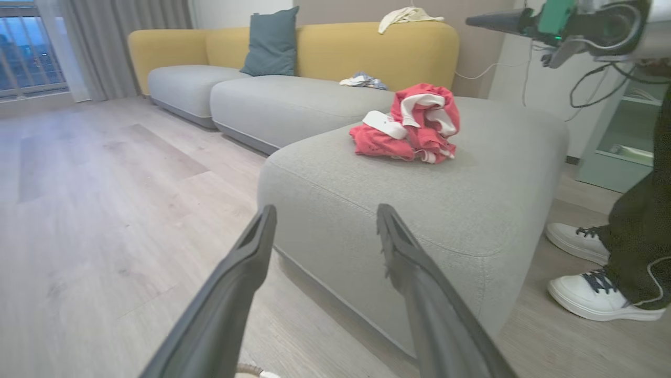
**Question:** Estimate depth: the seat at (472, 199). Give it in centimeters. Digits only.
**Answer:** 41.8

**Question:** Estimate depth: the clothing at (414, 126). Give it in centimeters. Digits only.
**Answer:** 48.5

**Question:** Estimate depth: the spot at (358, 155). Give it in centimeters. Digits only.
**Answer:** 54.5

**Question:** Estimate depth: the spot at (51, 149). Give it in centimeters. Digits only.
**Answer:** 149.1

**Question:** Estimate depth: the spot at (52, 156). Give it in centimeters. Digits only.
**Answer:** 140.0

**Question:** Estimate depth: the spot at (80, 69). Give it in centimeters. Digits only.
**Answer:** 253.7

